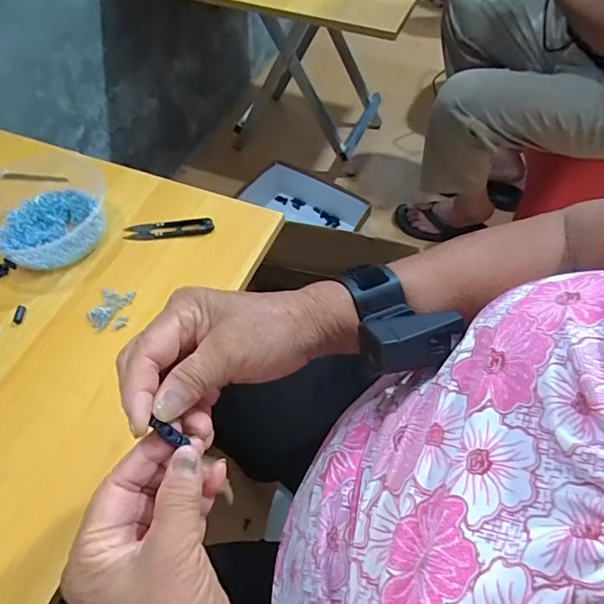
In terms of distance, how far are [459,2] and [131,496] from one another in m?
1.07

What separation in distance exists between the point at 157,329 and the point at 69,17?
0.89m

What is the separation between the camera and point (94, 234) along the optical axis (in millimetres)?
548

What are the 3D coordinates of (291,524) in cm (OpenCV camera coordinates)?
(-0.7, 16.6, 35.0)

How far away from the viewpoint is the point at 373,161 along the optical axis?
132.3 cm

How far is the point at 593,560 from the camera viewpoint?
0.15m

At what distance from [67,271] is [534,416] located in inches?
19.26

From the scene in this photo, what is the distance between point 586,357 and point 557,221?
0.578ft

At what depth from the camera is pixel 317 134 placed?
143.2cm

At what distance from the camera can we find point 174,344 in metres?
0.27

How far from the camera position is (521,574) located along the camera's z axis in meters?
0.17

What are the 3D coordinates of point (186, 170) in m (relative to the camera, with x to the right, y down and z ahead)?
(-0.305, -0.349, 1.289)

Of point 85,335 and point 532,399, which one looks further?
point 85,335

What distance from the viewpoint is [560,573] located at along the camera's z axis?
15.8 centimetres

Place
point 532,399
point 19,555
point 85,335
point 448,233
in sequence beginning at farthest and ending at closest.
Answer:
point 448,233
point 85,335
point 19,555
point 532,399

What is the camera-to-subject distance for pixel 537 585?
16.1 centimetres

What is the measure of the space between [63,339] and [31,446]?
106mm

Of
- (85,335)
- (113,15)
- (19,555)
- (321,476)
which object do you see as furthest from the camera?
(113,15)

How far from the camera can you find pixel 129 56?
3.475 ft

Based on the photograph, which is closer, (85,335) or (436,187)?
(85,335)

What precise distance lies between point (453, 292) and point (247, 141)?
113.1cm

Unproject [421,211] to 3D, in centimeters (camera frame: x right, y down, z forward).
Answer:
(29.9, -22.5, 117.9)

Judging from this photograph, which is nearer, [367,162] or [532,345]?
[532,345]
